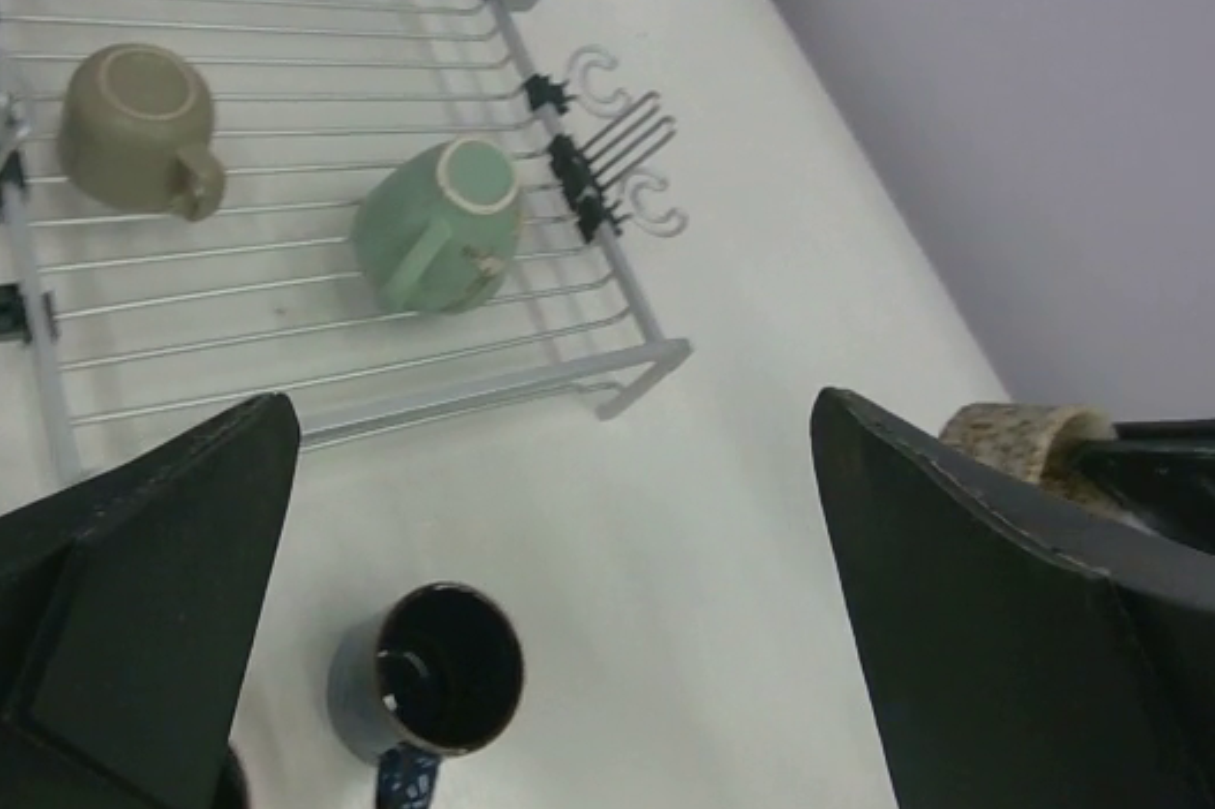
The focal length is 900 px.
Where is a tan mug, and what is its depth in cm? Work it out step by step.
Position in the image: (141, 107)
Edge pixels: (134, 209), (158, 47)
Apparent span = √((158 − 134)² + (209 − 47)²) = 164 px
Physical span ≈ 7.3 cm
Depth = focal length × physical span ÷ apparent span = 900 × 7.3 ÷ 164 = 40.1 cm
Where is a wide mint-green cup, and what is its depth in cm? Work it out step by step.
Position in the image: (436, 227)
Edge pixels: (353, 225), (519, 225)
Apparent span = 519 − 353 = 166 px
Physical span ≈ 8.4 cm
Depth = focal length × physical span ÷ apparent span = 900 × 8.4 ÷ 166 = 45.5 cm
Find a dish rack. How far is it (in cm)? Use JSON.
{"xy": [340, 3], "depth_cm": 60.7}
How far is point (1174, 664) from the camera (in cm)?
6.2
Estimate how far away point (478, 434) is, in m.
0.495
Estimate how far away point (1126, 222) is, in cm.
71.5
